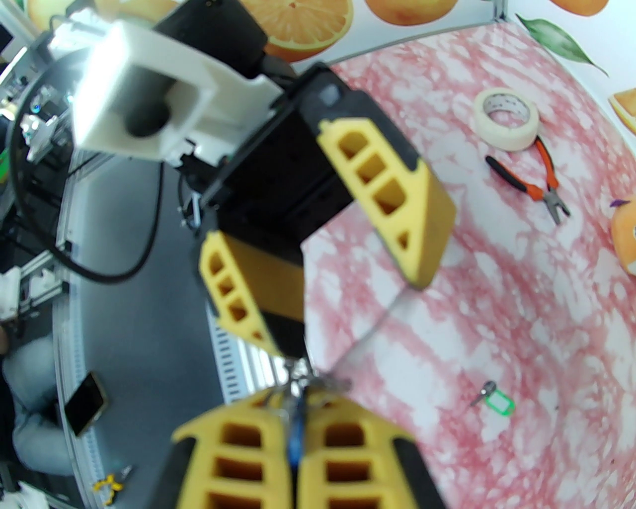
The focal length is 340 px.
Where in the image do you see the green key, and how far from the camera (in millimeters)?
(499,401), 312 millimeters

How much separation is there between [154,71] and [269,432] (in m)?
0.105

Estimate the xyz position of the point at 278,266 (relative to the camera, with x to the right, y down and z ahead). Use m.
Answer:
(-0.010, 0.012, 0.163)

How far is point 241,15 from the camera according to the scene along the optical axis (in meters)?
0.161

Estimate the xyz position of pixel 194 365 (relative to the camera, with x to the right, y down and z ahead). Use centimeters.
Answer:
(-15.7, 18.8, 45.8)

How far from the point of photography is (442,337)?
14.58 inches

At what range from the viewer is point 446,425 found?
1.065 feet

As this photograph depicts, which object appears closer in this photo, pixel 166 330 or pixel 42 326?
pixel 166 330

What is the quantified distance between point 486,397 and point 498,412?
0.096 feet

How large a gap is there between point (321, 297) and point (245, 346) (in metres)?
0.127

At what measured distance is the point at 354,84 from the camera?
57.3 cm

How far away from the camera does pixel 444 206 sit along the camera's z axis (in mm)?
105

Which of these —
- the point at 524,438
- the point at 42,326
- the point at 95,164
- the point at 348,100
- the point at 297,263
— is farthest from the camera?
the point at 95,164

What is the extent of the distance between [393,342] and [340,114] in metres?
0.340

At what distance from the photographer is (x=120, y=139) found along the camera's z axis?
101mm

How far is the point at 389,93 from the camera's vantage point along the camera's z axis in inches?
21.22

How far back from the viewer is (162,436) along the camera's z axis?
1.397ft

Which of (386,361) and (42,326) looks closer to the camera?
(386,361)
